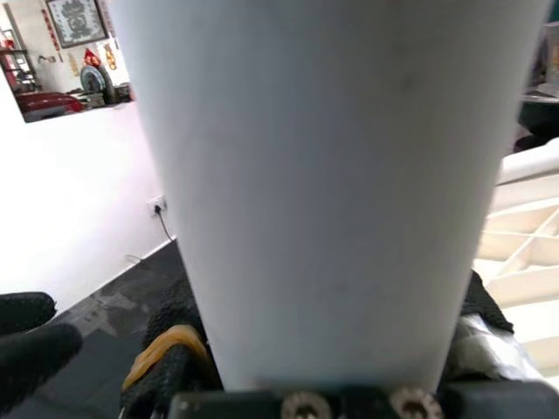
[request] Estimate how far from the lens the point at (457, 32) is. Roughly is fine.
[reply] Roughly 4 cm
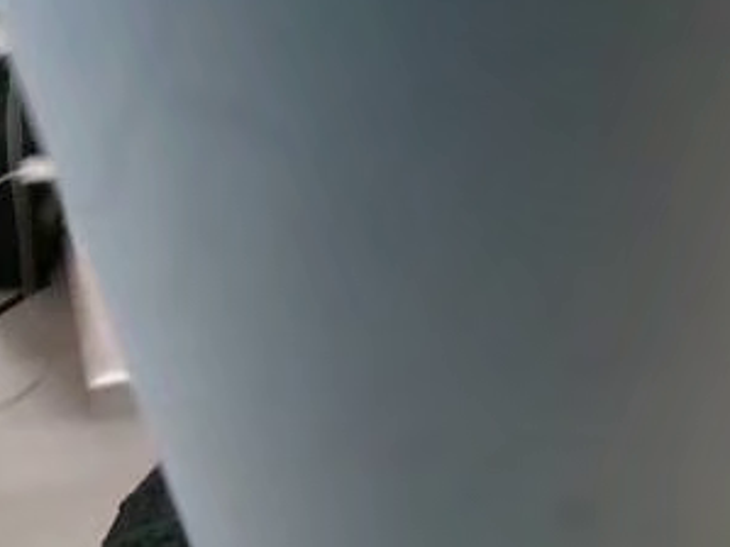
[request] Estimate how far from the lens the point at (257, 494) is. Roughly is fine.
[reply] Roughly 6 cm
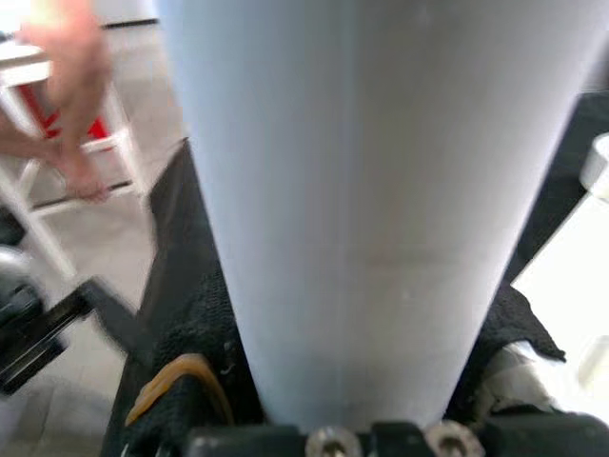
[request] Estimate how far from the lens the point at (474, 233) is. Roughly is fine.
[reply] Roughly 5 cm
